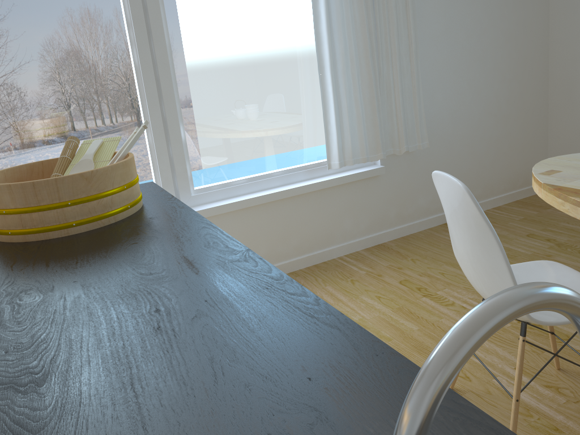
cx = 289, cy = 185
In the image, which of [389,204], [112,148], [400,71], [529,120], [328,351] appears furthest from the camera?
[529,120]

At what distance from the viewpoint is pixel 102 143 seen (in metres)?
1.47

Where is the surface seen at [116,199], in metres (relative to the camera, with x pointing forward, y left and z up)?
(1.22, 0.42, -0.03)

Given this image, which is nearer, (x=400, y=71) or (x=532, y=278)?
(x=532, y=278)

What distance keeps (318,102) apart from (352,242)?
95 centimetres

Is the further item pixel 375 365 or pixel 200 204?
pixel 200 204

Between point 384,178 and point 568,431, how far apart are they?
6.46ft

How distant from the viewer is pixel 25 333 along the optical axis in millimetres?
708

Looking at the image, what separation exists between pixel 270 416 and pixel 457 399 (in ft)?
0.59

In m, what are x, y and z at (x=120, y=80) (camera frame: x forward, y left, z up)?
(2.61, 0.88, 0.55)

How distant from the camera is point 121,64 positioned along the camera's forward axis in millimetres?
2601

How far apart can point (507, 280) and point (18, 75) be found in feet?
7.52

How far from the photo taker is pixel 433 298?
8.61 feet

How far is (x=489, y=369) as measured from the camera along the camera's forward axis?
2012 mm

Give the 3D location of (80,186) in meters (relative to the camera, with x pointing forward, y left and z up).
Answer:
(1.15, 0.48, 0.00)

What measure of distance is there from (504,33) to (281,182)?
2058mm

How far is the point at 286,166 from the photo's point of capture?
3.14 meters

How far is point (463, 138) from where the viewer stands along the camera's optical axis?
12.1 ft

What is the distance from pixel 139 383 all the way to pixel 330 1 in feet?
9.06

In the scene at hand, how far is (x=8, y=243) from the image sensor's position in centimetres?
114

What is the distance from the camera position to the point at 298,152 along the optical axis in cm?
317

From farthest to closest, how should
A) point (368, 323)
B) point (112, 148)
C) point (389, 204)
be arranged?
point (389, 204) → point (368, 323) → point (112, 148)
